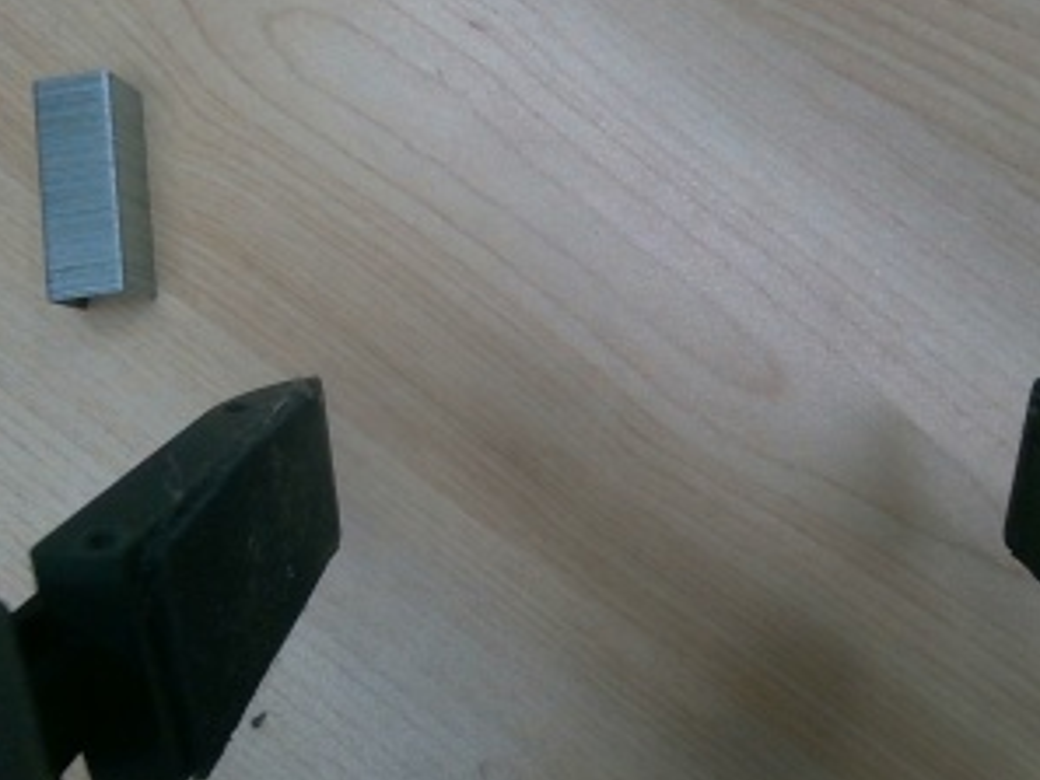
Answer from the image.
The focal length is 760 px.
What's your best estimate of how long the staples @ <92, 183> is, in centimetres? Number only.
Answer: 4
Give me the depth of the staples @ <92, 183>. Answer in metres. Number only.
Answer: 0.12
